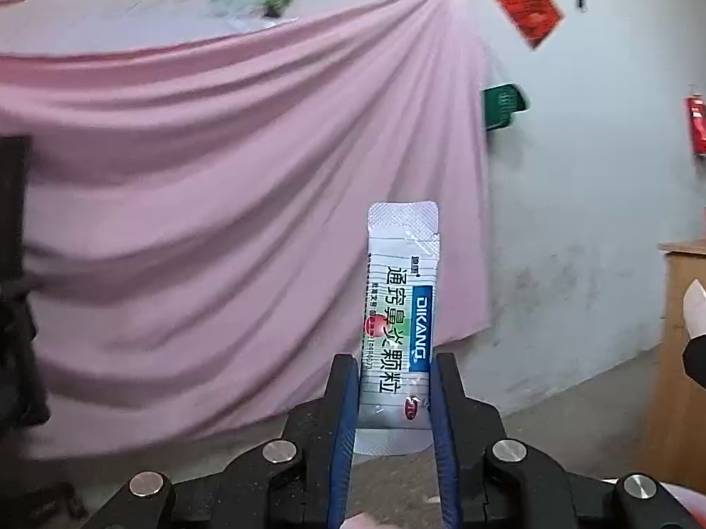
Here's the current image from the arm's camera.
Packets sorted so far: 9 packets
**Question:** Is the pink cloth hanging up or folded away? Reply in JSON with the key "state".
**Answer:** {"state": "hanging"}

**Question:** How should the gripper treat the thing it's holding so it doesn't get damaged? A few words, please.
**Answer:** Hold gently, don't squeeze hard.

**Question:** Determine whether the upright medicine sachet @ (401, 318) is wider than 0.8 cm. Answer yes or no.
**Answer:** Yes

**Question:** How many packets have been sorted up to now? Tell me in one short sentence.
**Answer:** So far, 9 packets have been sorted.

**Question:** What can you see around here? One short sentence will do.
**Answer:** I can see a printed packet in a black gripper, a pink cloth, a pale wall, a red paper decoration, a green object on the wall and part of a wooden piece of furniture.

